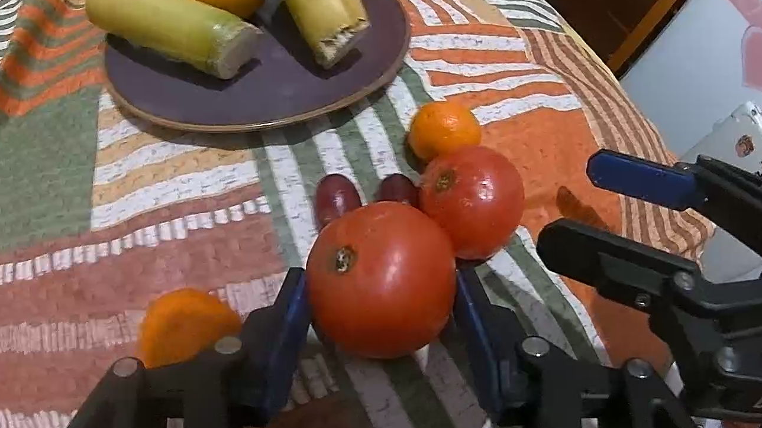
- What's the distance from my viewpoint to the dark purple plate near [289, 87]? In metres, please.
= 0.184
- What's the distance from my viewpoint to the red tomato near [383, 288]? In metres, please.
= 0.095
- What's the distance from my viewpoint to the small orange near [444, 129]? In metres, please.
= 0.159
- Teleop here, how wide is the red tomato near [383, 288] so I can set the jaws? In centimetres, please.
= 4.5
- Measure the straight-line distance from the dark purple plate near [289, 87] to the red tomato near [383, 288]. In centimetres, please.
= 13.0
